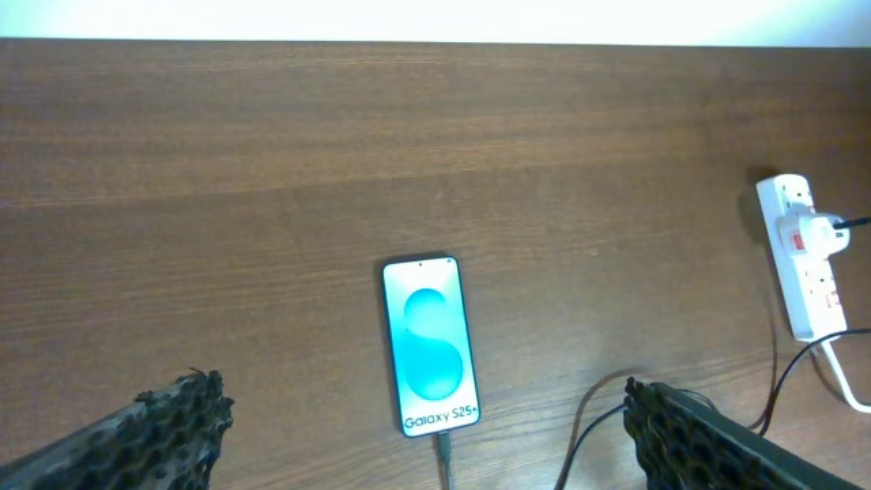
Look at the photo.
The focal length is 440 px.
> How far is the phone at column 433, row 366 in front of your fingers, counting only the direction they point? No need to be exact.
That'd be 10in.
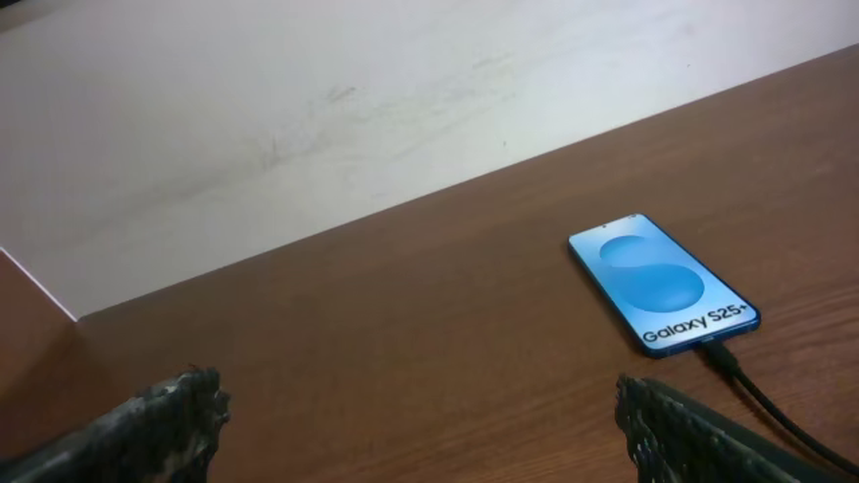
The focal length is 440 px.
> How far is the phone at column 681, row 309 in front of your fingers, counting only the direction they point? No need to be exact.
That'd be 7in.
